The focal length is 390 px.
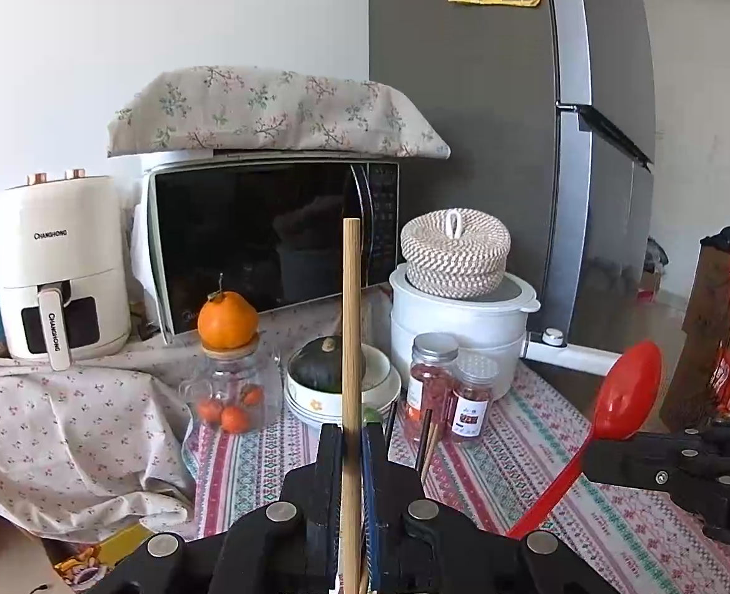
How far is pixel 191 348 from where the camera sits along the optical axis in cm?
57.1

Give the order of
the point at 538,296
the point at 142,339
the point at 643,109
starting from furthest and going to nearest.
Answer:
the point at 643,109 > the point at 538,296 > the point at 142,339

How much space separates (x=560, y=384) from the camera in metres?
0.756

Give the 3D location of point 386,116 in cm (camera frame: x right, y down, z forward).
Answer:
(4.0, -32.9, 64.5)

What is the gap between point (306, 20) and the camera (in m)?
0.837

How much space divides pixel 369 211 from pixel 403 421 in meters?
0.376

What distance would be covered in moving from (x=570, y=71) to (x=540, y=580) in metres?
0.787

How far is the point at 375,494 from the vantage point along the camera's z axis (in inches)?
3.11

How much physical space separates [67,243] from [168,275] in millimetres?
172

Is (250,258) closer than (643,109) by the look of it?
Yes

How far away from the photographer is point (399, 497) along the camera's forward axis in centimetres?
7.9

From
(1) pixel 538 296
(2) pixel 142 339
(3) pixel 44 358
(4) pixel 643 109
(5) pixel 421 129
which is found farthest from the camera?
(4) pixel 643 109

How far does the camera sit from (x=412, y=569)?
0.062 metres

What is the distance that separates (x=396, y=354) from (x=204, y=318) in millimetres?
305

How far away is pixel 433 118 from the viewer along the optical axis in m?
0.839

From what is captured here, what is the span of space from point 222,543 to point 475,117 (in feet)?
2.840

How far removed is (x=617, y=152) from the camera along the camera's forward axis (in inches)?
27.72

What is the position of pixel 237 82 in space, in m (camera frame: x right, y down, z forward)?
(-0.177, -0.312, 0.469)

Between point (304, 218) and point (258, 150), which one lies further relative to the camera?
point (304, 218)

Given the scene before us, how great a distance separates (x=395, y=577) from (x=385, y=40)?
44.04 inches

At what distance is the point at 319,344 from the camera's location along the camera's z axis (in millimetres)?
542

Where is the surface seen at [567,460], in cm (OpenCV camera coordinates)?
(29.2, 22.4, 45.6)

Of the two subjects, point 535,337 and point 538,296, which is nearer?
point 535,337
